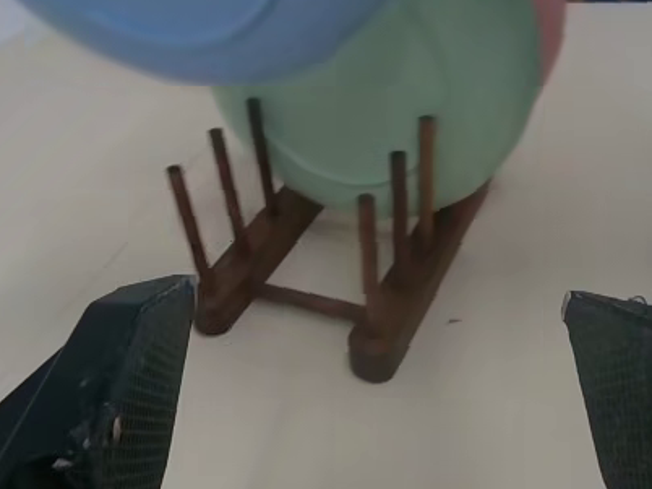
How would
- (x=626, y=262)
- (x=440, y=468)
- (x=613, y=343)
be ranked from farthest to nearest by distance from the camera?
1. (x=626, y=262)
2. (x=440, y=468)
3. (x=613, y=343)

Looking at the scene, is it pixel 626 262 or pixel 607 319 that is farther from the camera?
pixel 626 262

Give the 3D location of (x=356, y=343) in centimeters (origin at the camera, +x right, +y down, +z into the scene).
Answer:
(1.4, 4.5, 29.2)

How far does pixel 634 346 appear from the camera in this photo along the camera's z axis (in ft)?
0.268

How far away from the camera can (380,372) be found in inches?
11.58

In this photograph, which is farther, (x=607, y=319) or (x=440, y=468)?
(x=440, y=468)

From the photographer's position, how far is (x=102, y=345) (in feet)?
0.239

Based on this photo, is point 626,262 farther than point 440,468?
Yes

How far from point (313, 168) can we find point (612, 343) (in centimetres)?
26.4

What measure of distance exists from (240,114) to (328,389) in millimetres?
150

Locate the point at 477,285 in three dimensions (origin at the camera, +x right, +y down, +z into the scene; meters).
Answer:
(0.083, 0.022, 0.348)

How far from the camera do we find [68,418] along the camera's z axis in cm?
6.3

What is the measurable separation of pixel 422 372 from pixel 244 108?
0.531 ft

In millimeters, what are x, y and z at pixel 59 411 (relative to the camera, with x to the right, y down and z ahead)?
(-27, 17, 64)

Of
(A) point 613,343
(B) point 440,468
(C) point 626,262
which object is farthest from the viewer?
(C) point 626,262

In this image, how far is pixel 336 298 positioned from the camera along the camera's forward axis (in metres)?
0.354

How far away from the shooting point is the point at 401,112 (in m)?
0.307

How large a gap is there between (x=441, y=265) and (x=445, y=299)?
0.019 metres

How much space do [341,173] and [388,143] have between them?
0.106ft

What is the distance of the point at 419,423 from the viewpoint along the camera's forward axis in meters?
0.280

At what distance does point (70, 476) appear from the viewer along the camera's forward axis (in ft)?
0.198

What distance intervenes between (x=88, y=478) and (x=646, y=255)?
1.155 ft

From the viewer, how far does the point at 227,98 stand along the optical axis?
33.8 cm
